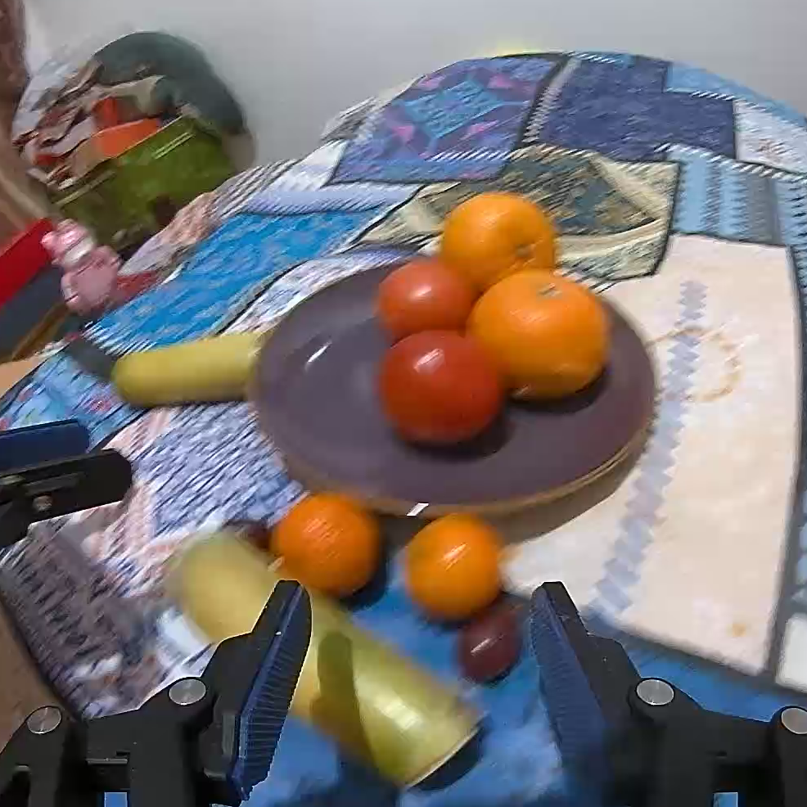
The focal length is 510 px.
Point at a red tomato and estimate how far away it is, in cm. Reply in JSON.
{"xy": [442, 393], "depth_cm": 18.6}
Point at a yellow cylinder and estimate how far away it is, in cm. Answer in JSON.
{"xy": [360, 692], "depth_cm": 12.7}
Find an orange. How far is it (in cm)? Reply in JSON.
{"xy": [538, 322], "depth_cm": 19.9}
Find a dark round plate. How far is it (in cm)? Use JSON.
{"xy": [315, 374], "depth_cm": 24.8}
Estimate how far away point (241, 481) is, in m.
0.220
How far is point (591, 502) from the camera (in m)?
0.192
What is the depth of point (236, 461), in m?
0.230
